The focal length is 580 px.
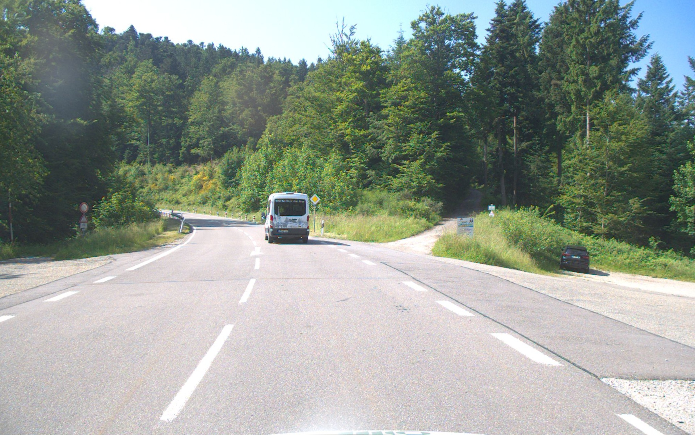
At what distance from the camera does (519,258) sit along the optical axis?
3187cm

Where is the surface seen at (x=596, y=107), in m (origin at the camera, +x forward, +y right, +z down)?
(52.82, 21.97, -9.15)

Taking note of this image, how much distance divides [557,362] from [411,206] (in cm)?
4626

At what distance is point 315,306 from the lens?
9795 mm

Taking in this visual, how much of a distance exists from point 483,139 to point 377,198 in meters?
24.5

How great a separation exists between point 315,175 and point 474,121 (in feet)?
60.0

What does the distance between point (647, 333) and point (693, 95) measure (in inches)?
2535

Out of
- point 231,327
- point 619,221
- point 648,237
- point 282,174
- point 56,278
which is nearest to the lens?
point 231,327

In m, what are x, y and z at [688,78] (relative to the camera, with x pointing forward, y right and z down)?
(62.94, 36.11, -13.92)

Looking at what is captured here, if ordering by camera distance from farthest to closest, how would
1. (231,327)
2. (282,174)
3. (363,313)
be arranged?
(282,174), (363,313), (231,327)

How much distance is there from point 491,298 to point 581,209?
5560 centimetres

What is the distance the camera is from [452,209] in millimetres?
73343

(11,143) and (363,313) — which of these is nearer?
(363,313)

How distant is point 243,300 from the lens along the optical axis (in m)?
10.5

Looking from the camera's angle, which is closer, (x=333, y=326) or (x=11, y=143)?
(x=333, y=326)

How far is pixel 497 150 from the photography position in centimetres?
7294

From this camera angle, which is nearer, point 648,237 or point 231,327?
point 231,327

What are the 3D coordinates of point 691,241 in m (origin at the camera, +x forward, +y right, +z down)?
(49.66, 28.78, 2.26)

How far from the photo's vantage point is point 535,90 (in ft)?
243

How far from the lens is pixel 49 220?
4790 cm

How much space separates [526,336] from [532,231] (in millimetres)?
29574

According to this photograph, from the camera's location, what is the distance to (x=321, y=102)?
3002 inches

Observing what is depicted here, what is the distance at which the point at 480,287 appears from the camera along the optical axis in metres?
12.8
